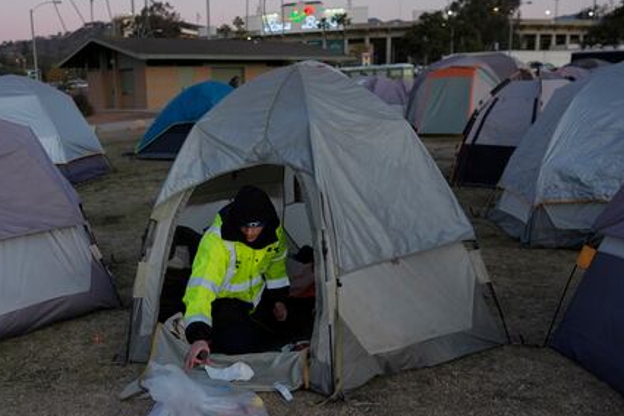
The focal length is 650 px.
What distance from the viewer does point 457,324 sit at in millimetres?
4780

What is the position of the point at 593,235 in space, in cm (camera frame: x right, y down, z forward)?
(194, 19, 460)

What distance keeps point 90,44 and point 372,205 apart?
30.1 metres

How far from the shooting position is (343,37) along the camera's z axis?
78.9 metres

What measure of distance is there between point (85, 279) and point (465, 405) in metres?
3.31

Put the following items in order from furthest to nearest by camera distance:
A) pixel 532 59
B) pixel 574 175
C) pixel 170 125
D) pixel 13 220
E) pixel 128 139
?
pixel 532 59 > pixel 128 139 > pixel 170 125 > pixel 574 175 > pixel 13 220

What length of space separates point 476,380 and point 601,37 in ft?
198

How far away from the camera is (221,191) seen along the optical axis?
638 centimetres

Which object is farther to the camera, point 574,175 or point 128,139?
point 128,139

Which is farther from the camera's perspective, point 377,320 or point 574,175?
point 574,175

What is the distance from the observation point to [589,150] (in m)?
7.25

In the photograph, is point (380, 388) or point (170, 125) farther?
point (170, 125)

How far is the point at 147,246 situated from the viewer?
4.64 metres

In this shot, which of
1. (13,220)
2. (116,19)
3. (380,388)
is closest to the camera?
(380,388)

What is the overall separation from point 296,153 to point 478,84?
13635 millimetres

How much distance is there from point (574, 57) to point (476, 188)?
22569mm

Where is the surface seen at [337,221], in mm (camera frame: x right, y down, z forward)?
(164, 90, 4231)

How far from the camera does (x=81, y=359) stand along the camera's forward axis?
4760 millimetres

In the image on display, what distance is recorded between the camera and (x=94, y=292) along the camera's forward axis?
18.3 feet

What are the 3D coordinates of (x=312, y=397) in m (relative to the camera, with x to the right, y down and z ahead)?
(0.00, 1.20, 4.11)

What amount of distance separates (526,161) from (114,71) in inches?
1086

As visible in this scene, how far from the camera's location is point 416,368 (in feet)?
14.9

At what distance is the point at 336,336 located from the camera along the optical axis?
4.10m
